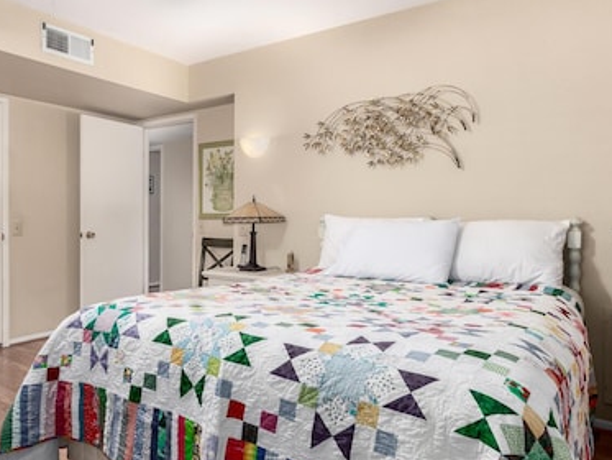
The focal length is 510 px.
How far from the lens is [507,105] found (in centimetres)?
305

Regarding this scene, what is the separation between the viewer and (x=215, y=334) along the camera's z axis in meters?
1.46

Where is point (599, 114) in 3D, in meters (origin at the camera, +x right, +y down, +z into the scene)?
(1.50, -0.60, 2.82)

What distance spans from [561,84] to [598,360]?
1.47m

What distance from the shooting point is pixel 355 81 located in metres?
3.53

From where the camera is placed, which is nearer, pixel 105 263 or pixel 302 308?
pixel 302 308

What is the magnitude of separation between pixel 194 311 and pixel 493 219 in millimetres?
2055

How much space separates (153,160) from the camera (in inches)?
274

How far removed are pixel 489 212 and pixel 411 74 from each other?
100 centimetres

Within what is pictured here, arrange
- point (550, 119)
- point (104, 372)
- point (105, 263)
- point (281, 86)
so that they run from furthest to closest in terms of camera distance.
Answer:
point (105, 263)
point (281, 86)
point (550, 119)
point (104, 372)

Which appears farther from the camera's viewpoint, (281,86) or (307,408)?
(281,86)

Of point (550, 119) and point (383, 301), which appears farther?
point (550, 119)

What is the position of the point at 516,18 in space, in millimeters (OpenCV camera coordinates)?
(1173, -1201, 3024)

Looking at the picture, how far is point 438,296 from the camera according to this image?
7.40 ft

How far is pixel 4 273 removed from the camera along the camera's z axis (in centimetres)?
383

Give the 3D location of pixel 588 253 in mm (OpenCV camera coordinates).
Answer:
(1451, 121, 2857)

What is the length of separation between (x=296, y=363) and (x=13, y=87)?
352 cm

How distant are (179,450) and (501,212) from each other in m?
2.31

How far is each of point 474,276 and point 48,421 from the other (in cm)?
206

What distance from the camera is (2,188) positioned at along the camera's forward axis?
12.4ft

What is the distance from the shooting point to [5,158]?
150 inches

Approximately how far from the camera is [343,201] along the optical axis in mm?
3573

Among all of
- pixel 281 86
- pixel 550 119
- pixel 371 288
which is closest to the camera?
pixel 371 288
